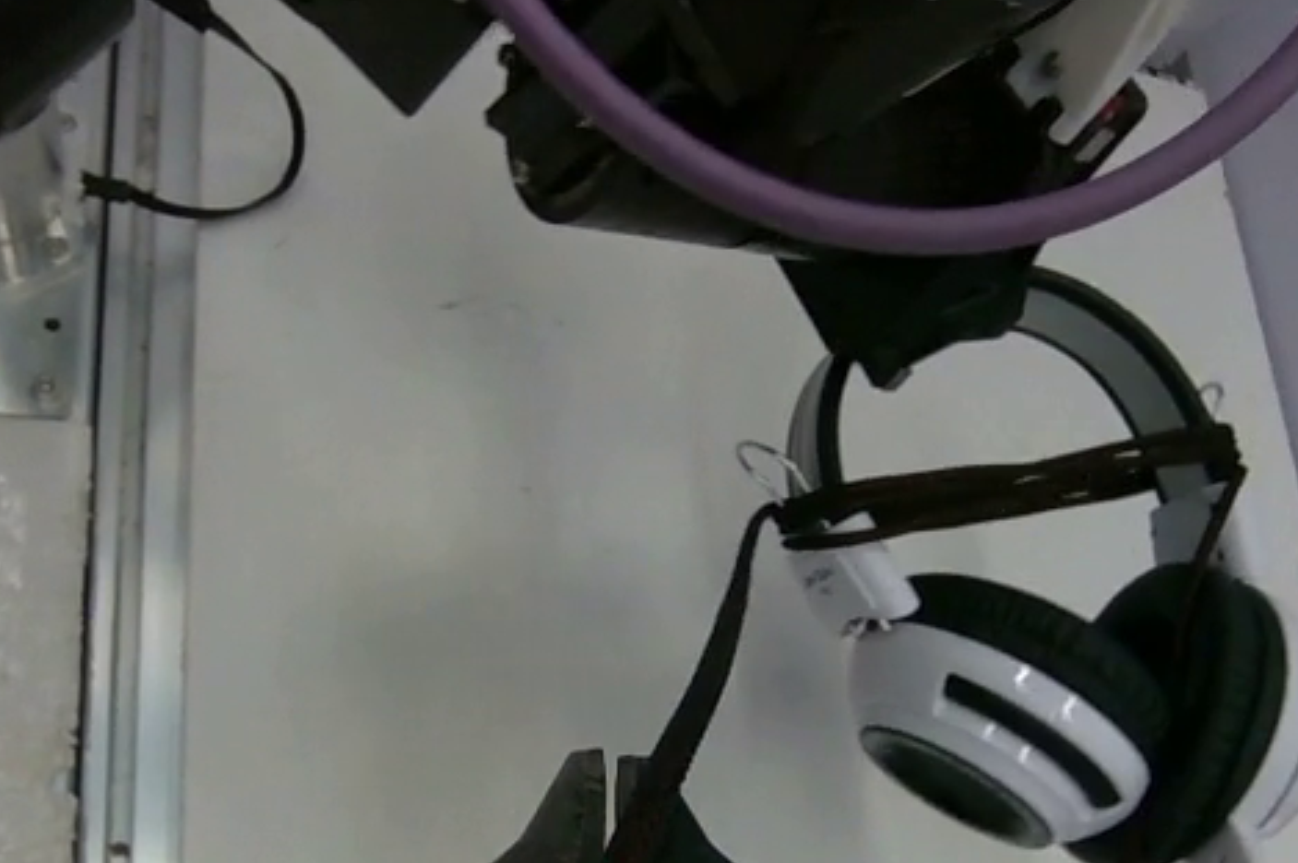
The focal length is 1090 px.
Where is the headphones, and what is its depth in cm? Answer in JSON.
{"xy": [1152, 739], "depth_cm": 32.2}
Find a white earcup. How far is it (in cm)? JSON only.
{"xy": [956, 712], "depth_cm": 32.6}
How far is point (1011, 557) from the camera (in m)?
0.62
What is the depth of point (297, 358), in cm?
48.5
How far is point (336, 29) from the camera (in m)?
0.23
